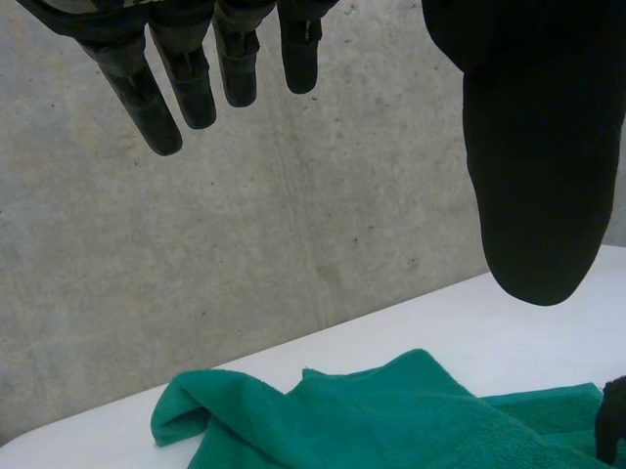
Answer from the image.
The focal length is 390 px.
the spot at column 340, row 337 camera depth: 70.0 cm
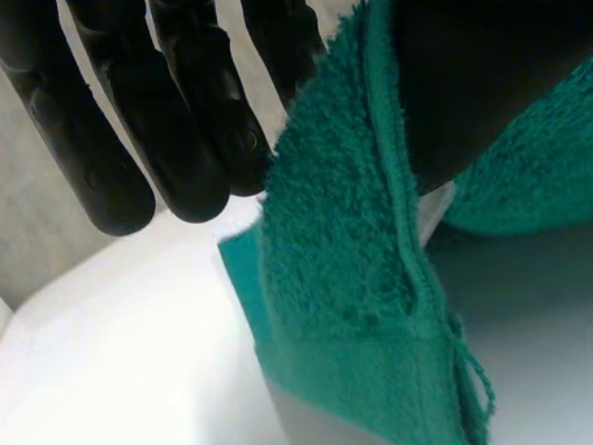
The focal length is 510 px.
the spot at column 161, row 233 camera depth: 61.8 cm
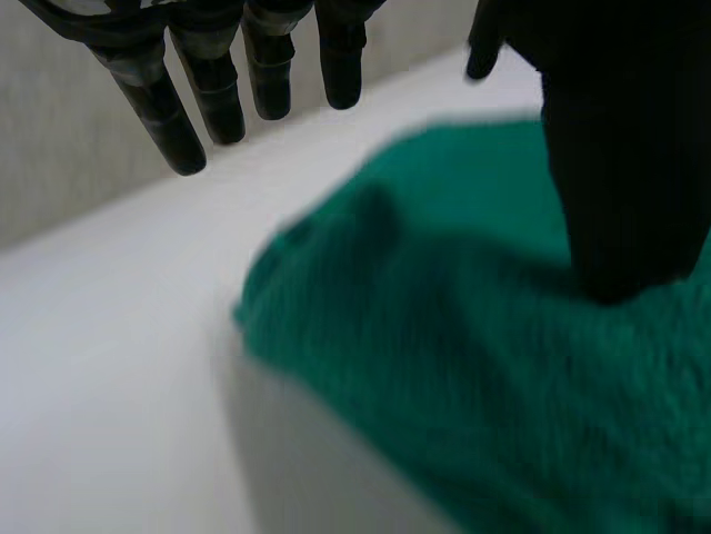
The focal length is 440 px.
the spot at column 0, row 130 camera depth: 52.9 cm
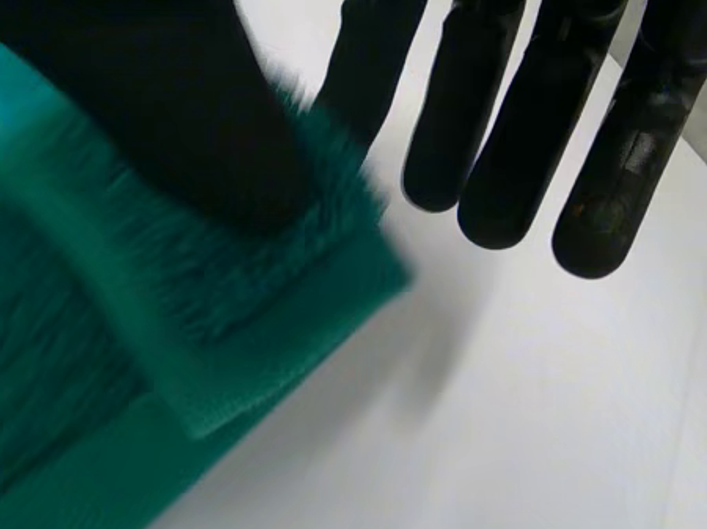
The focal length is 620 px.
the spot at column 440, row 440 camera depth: 19.5 cm
